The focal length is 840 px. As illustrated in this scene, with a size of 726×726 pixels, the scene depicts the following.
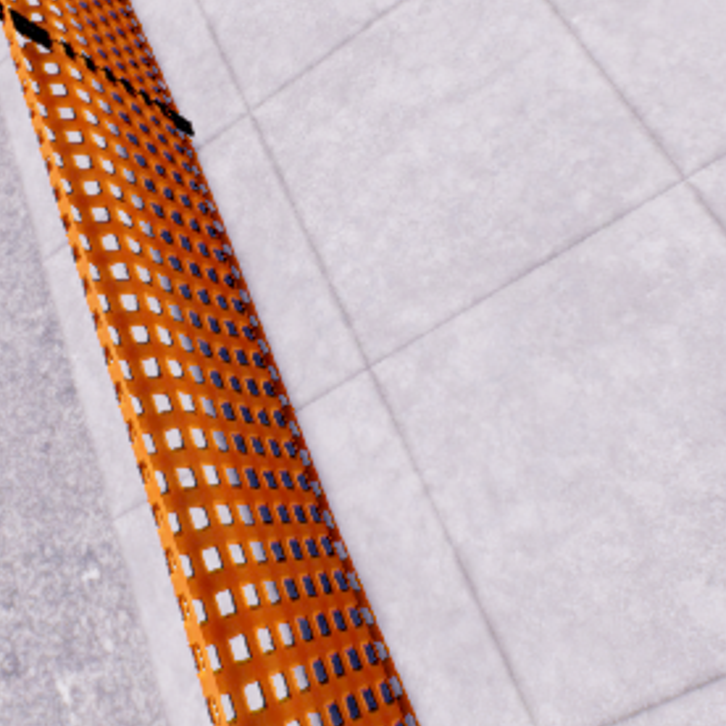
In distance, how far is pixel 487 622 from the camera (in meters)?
2.87

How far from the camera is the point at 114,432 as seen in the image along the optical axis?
11.7 ft

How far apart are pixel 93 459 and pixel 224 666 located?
6.10ft

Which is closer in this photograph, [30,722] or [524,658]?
[524,658]

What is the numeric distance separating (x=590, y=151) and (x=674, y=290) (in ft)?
1.80

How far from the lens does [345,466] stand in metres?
3.12

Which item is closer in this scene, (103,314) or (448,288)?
(103,314)

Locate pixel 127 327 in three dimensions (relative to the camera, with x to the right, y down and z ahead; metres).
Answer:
(-0.68, -0.12, 2.42)

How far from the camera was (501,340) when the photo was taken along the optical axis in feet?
9.64

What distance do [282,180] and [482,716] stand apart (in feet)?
6.49

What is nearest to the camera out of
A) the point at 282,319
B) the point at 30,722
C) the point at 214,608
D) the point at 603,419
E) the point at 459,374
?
the point at 214,608

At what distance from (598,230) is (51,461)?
2570mm

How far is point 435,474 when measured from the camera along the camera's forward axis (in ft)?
9.79

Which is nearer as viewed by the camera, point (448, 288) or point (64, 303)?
point (448, 288)

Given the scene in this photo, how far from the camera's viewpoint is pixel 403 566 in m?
3.00

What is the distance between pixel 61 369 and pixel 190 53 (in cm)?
159

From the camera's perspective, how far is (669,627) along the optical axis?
266cm

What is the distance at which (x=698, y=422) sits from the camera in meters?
2.67

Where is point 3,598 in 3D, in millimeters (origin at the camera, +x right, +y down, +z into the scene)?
(-1578, 985, 3870)

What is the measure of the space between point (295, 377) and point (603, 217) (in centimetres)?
126

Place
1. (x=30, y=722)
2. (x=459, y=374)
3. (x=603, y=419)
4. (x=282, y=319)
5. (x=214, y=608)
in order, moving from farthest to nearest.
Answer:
(x=30, y=722) → (x=282, y=319) → (x=459, y=374) → (x=603, y=419) → (x=214, y=608)

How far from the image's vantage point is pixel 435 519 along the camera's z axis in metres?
2.97

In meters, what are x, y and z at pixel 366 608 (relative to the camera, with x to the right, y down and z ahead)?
(0.00, 0.77, 3.03)
